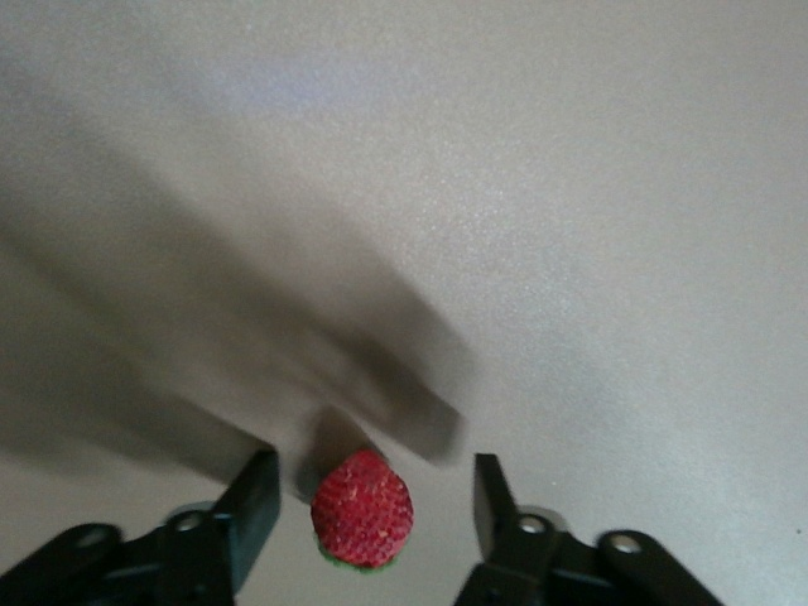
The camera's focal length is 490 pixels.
Does the small red strawberry have a width larger than 10mm? Answer: Yes
distance camera the small red strawberry Answer: 139mm
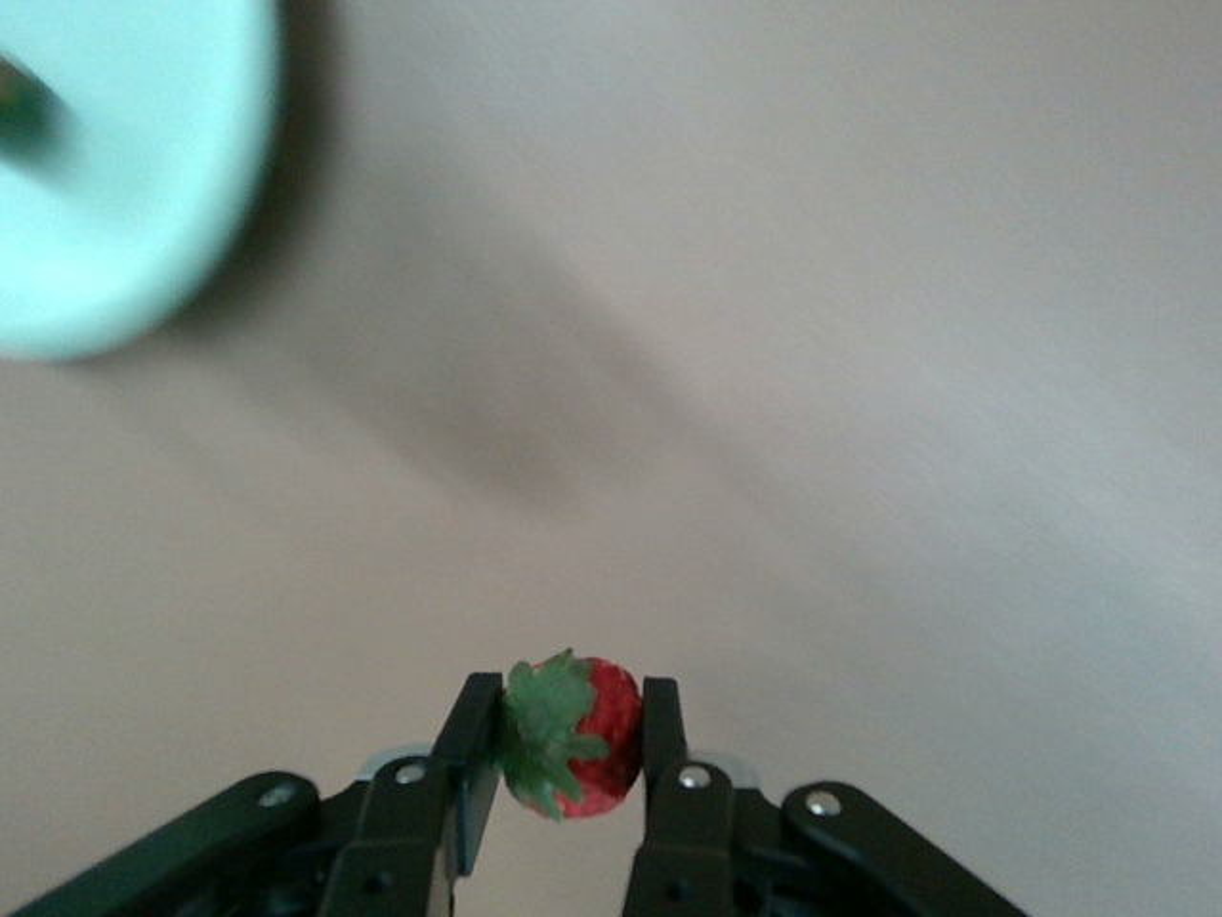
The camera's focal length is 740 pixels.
Does the strawberry near (569, 711) have a width larger than 40mm? Answer: No
distance camera the plate Answer: 232mm
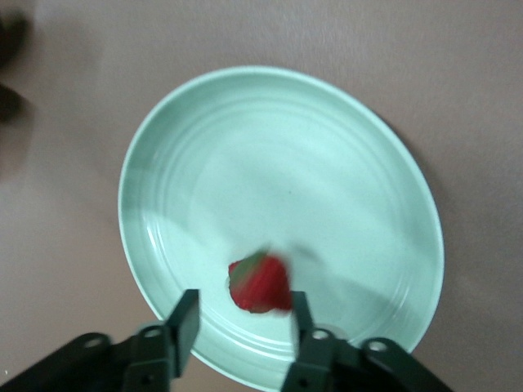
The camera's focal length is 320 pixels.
distance camera the small red strawberry Answer: 183mm
